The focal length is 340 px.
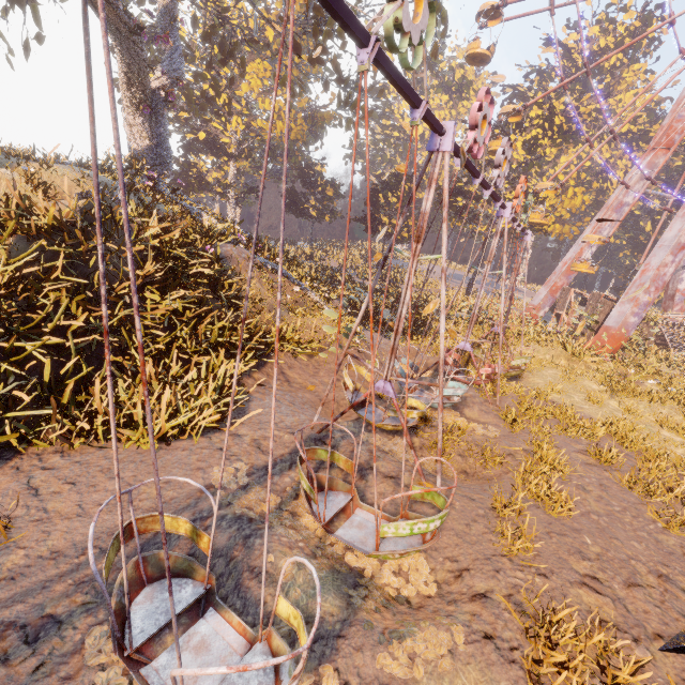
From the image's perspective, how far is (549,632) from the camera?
3992 millimetres

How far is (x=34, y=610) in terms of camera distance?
3.70m

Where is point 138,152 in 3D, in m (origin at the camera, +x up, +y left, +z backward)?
(8.35, 8.97, -15.06)

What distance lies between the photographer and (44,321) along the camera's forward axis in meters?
6.82

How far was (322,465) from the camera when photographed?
7008 millimetres

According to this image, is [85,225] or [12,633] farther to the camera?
[85,225]

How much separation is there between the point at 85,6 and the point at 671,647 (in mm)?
8229

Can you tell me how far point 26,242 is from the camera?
23.9ft

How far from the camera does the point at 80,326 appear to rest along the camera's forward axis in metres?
7.52

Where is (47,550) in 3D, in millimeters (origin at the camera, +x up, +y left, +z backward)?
(-2588, 3666, -4258)

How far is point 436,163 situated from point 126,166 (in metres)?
15.1

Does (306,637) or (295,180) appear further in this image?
(295,180)

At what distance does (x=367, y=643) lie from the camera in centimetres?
389

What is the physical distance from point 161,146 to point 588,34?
189 ft

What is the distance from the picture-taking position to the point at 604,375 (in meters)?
16.2

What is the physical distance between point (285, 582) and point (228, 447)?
2933 mm

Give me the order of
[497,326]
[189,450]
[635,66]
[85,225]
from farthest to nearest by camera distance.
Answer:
[635,66], [497,326], [85,225], [189,450]

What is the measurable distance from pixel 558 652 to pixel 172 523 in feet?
15.4

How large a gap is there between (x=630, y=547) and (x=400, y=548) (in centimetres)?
457

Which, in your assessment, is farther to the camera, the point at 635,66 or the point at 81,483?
the point at 635,66

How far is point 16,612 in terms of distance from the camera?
3.62 m

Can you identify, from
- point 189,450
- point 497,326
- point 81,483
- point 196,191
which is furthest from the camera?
point 196,191

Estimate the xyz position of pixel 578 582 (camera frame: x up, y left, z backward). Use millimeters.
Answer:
(-3565, -3502, -5082)
